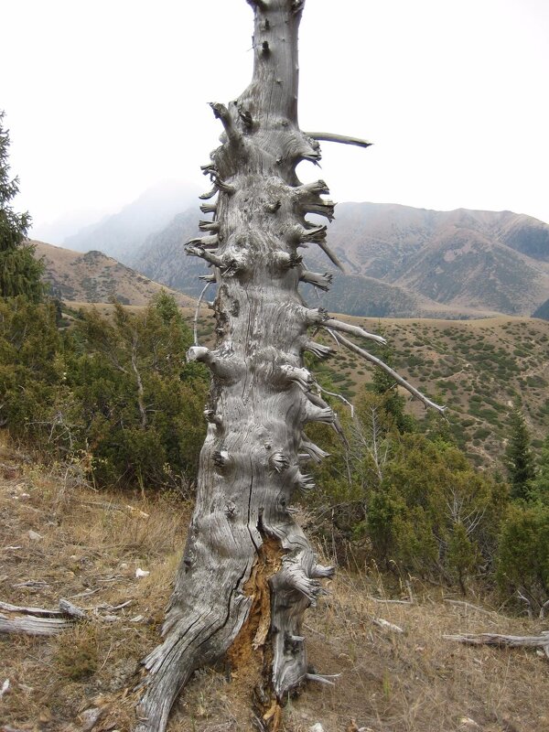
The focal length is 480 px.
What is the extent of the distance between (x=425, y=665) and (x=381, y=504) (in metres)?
3.45

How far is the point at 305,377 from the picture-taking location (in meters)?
2.51

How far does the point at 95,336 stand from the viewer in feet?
28.0

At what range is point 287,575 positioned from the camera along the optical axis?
221cm

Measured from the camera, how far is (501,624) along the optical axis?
4.11m

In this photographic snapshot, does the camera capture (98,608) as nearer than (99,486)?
Yes

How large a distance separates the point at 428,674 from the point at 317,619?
75 cm

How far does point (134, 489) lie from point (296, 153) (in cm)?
511

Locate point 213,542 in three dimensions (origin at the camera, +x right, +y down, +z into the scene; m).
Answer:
(-0.30, 0.88, 2.40)

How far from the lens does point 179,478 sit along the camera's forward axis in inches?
272

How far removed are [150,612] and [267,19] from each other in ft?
13.1

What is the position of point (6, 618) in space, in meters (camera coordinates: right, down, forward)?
(-1.35, 1.27, 2.41)

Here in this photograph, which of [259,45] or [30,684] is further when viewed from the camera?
[259,45]

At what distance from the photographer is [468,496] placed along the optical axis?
264 inches

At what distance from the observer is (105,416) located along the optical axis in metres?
7.42

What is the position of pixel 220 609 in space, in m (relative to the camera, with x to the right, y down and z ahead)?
(-0.25, 1.14, 2.25)

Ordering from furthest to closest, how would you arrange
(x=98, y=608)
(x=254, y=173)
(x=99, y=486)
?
(x=99, y=486) → (x=254, y=173) → (x=98, y=608)

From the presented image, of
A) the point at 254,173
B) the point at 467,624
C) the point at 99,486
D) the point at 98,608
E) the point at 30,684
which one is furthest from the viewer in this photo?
the point at 99,486

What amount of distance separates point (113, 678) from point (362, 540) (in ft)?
17.1

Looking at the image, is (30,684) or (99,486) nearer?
(30,684)

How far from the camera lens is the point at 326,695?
2.29 meters

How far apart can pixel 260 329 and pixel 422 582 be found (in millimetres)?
4520

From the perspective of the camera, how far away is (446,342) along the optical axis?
5325 centimetres
